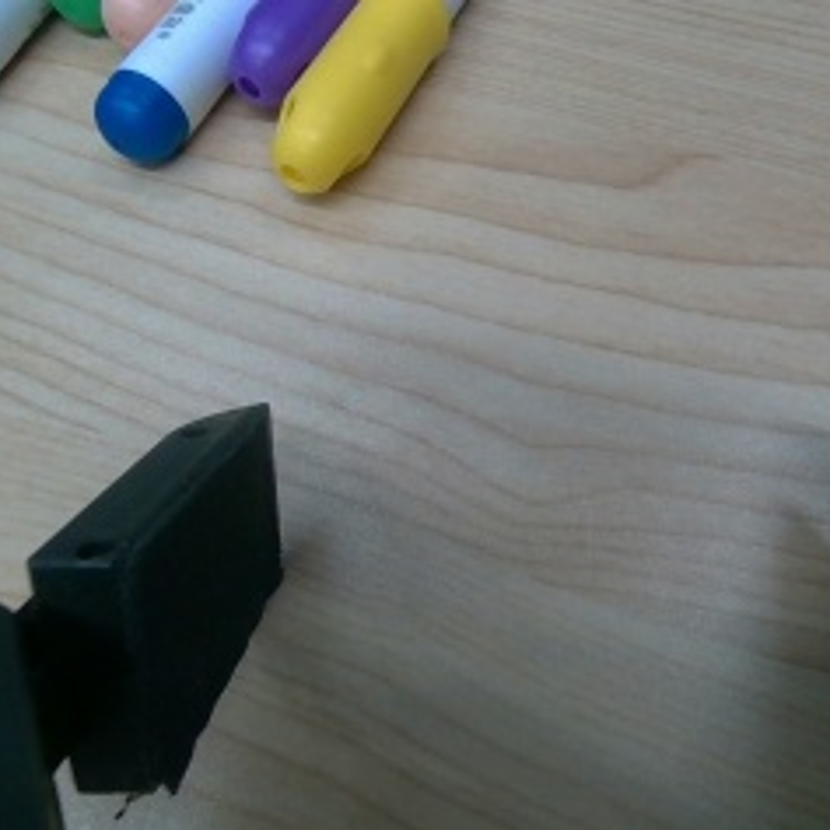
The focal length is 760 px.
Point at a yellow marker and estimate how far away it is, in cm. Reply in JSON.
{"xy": [344, 99], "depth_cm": 12.4}
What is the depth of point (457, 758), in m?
0.091
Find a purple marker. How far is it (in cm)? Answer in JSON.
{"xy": [267, 50], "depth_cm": 13.3}
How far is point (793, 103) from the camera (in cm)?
14.5
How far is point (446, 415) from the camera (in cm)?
11.3
